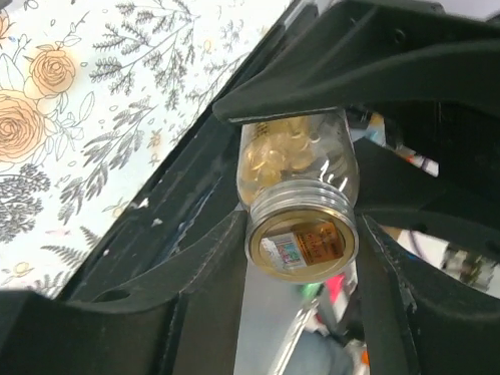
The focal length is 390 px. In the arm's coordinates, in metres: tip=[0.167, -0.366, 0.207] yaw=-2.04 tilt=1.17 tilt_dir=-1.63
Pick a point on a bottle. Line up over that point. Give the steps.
Bottle: pixel (297, 175)
Spot straight below the gripper: (6, 138)
Error right in the image: about 0.001 m
Error up in the image: about 0.018 m, after correcting for the viewing angle (in raw pixels, the point is below the landing spot)
Image right, in the arm's axes = (cos(yaw), sin(yaw)) = (cos(-2.04), sin(-2.04)) = (-0.452, -0.892)
Image up, in the arm's axes = (-sin(yaw), cos(yaw)) = (0.892, -0.452)
Move = error right * image right + error up * image up = 0.001 * (-0.452, -0.892) + 0.018 * (0.892, -0.452) = (0.016, -0.009) m
Target = tip + move = (0.167, -0.366) + (0.016, -0.009) = (0.183, -0.375) m
Length of the move = sqrt(0.016^2 + (-0.009)^2) = 0.018 m
Lined up before the move (within 0.02 m)? 0.018 < 0.02, so yes
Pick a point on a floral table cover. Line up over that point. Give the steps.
Floral table cover: pixel (114, 52)
Spot straight below the gripper: (6, 138)
Error right in the image: about 0.080 m
Error up in the image: about 0.032 m
Image right, in the arm's axes = (cos(yaw), sin(yaw)) = (cos(-2.04), sin(-2.04)) = (-0.452, -0.892)
Image up, in the arm's axes = (-sin(yaw), cos(yaw)) = (0.892, -0.452)
Move = error right * image right + error up * image up = 0.080 * (-0.452, -0.892) + 0.032 * (0.892, -0.452) = (-0.008, -0.086) m
Target = tip + move = (0.167, -0.366) + (-0.008, -0.086) = (0.159, -0.452) m
Length of the move = sqrt((-0.008)^2 + (-0.086)^2) = 0.086 m
Lined up before the move (within 0.02 m)? 0.086 >= 0.02, so no
